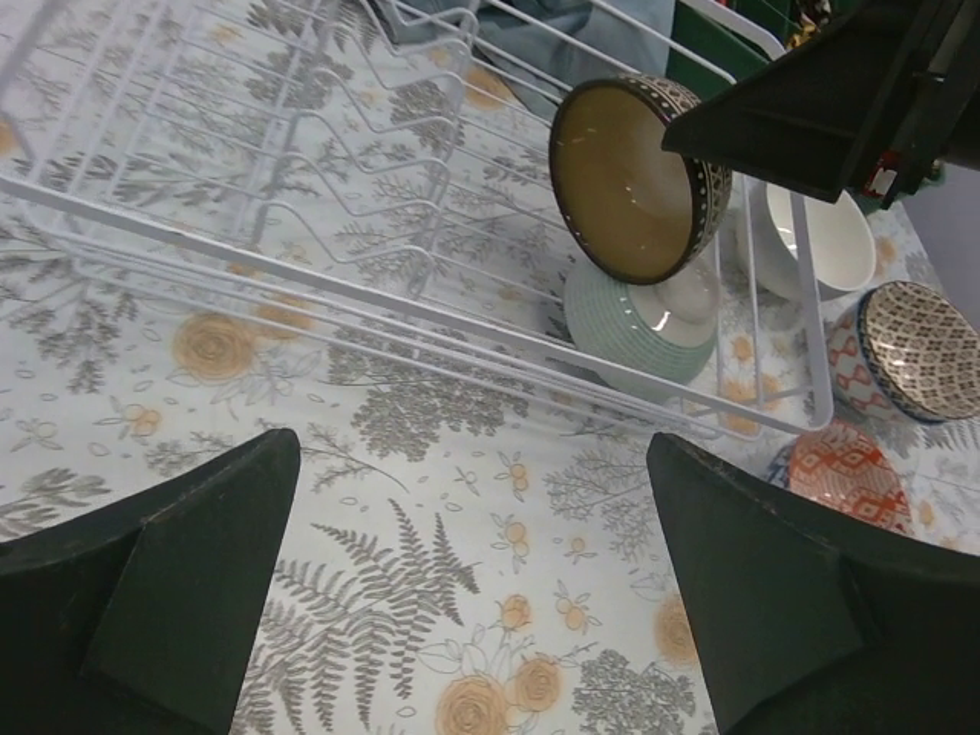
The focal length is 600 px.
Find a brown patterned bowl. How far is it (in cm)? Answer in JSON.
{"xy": [640, 205], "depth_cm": 32.4}
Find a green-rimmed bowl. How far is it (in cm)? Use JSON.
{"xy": [654, 329], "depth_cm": 35.6}
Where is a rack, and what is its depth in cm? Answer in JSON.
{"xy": [348, 215], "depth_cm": 37.9}
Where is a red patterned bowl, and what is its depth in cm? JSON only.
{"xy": [838, 467], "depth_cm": 43.9}
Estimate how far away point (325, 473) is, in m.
0.321
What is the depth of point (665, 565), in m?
0.387
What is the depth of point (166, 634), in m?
0.088
